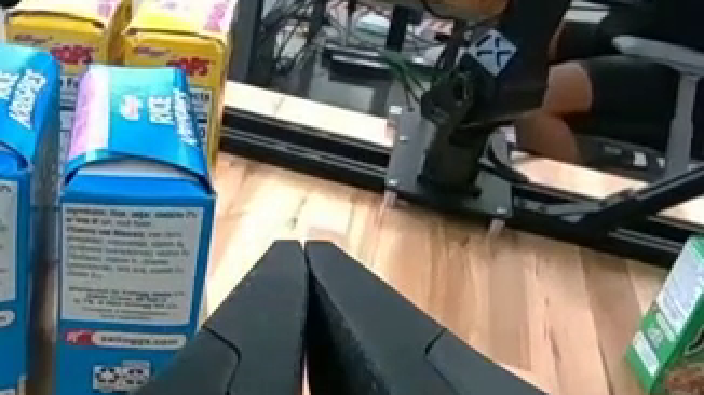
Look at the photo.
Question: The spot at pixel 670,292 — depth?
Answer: Maybe 552 millimetres.

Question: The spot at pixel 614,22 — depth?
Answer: Maybe 1875 millimetres.

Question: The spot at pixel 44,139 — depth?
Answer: Maybe 198 millimetres.

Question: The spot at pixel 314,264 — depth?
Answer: Maybe 96 millimetres.

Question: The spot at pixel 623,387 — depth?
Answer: Maybe 570 millimetres.

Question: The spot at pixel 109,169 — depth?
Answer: Maybe 175 millimetres.

